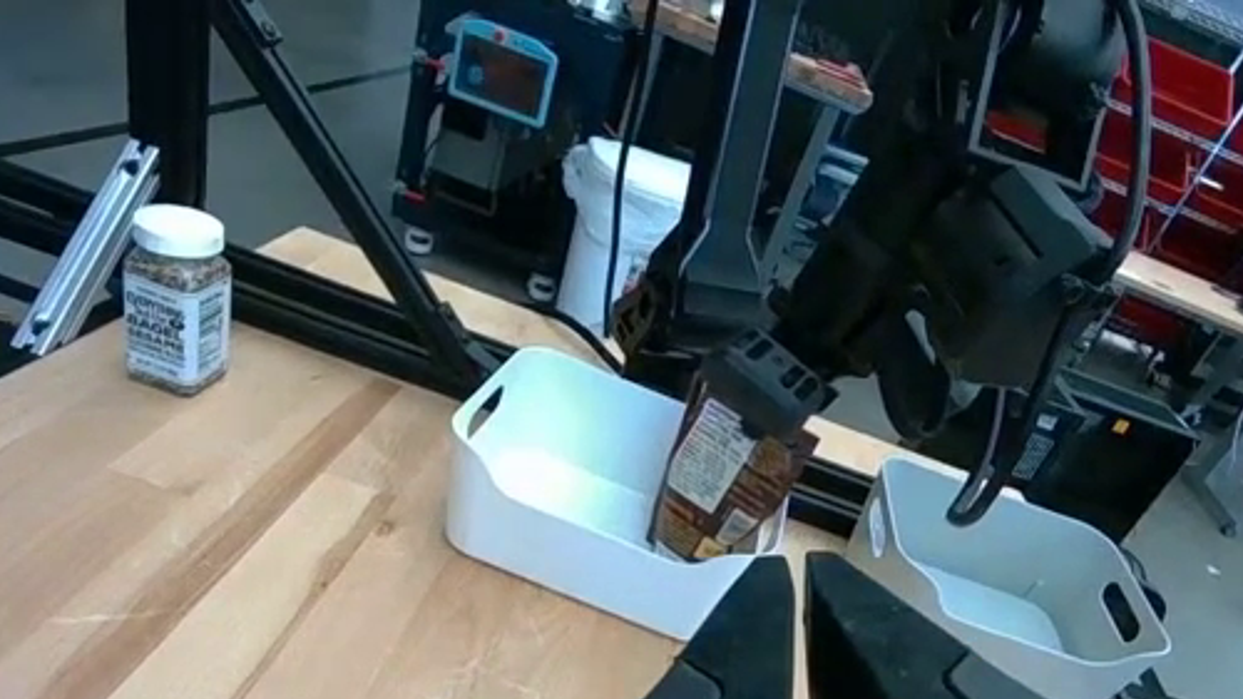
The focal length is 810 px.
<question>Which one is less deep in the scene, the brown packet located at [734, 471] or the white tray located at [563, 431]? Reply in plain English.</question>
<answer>Pretty sure it's the brown packet.</answer>
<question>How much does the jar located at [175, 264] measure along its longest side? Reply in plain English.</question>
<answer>I'd guess 11.1 centimetres.</answer>
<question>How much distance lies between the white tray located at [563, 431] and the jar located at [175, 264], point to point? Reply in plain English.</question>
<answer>approx 25.0 centimetres</answer>
